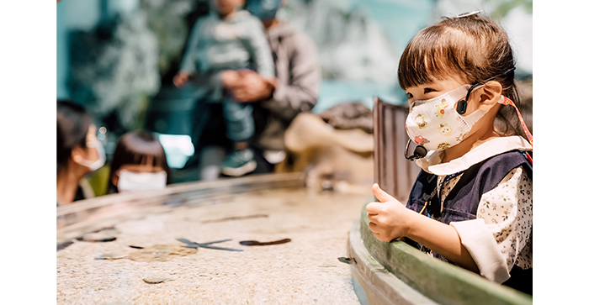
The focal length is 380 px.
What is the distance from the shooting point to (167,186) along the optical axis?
2951 millimetres

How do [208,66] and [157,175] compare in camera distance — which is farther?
[208,66]

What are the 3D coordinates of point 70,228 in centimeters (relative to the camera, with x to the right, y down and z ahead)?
(-110, 37, 185)

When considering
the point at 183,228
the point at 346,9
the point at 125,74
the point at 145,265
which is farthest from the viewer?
the point at 346,9

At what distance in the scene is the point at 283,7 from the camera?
14.6ft

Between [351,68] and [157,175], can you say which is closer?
[157,175]

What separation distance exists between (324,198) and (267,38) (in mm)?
2239

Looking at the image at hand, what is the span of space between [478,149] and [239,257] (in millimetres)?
839

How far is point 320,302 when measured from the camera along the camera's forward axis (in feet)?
2.94

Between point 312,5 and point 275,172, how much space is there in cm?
209

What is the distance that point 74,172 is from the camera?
104 inches

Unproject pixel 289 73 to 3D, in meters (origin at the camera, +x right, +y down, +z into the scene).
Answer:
(-0.06, -0.91, 4.34)

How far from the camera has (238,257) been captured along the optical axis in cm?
129

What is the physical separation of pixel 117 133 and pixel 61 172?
1.34 metres

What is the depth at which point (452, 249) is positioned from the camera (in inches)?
27.5

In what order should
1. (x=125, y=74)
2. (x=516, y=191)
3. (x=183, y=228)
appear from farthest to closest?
(x=125, y=74) > (x=183, y=228) > (x=516, y=191)

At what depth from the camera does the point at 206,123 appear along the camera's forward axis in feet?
13.7

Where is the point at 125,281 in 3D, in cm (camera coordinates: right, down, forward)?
(-47, 36, 106)

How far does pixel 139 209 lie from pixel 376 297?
1944 millimetres

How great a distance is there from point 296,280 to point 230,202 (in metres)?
1.71

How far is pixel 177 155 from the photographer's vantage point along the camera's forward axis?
4.06m

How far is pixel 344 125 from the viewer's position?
405cm

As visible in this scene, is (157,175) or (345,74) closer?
(157,175)
